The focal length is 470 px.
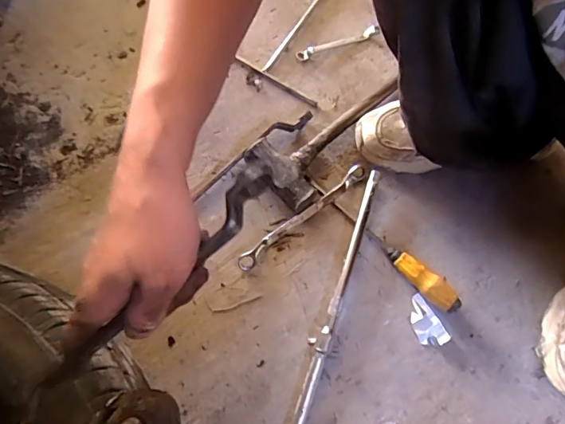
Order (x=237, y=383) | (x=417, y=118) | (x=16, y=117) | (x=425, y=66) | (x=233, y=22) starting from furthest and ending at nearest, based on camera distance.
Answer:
(x=16, y=117), (x=237, y=383), (x=417, y=118), (x=425, y=66), (x=233, y=22)

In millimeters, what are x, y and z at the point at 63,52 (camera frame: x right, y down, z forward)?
(-338, -246, 717)

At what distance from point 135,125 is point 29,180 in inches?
17.99

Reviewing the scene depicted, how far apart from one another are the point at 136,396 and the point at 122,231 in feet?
0.358

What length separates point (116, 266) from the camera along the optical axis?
10.38 inches

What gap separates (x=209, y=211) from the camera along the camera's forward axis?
64.4 centimetres

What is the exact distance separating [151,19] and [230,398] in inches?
17.31

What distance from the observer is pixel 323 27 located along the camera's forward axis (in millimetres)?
731

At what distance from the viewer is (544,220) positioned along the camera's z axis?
64.7cm

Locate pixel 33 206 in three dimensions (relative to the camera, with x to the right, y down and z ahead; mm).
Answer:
(-341, -7, 637)

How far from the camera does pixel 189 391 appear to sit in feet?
1.866

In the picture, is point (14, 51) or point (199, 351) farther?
point (14, 51)

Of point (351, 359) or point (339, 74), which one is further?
point (339, 74)

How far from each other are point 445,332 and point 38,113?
2.118ft

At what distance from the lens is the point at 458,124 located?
421 mm

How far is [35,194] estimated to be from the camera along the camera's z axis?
643 millimetres

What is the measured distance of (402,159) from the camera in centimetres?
63.4

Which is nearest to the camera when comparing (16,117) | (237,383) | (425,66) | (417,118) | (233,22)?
(233,22)

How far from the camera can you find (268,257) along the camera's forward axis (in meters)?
0.619

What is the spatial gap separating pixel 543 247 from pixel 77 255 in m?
0.630

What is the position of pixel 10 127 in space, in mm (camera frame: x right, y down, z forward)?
(-394, -123, 675)

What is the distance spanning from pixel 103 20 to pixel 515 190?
677mm

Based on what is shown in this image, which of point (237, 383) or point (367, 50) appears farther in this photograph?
point (367, 50)
